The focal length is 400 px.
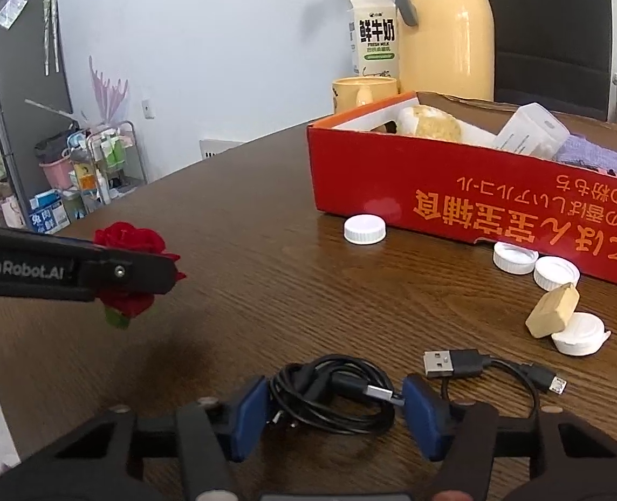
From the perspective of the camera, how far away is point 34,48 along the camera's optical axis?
1.89m

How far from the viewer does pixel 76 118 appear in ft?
7.28

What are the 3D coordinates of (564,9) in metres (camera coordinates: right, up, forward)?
(0.358, 0.364, 0.414)

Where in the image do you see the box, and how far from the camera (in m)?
(524, 218), 0.225 m

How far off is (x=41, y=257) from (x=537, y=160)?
0.795ft

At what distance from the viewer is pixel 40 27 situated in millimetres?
1857

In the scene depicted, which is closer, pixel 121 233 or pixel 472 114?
pixel 121 233

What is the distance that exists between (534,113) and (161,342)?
296 mm

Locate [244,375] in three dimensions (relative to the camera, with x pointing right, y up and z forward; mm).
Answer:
(-32, -60, 185)

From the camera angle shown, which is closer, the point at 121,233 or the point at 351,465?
the point at 351,465

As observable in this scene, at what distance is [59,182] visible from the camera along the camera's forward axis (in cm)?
204.0

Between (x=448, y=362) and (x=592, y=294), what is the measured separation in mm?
121

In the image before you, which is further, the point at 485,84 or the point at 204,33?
the point at 204,33

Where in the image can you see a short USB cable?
[468, 363]

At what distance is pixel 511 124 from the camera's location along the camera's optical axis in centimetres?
25.1

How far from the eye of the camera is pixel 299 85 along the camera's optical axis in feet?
3.19

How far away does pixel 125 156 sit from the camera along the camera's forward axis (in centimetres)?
163.7

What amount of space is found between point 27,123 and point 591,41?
9.174 feet

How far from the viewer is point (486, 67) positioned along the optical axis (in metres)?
0.47

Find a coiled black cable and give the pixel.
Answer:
[330, 398]

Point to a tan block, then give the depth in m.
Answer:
(552,312), 0.166 m
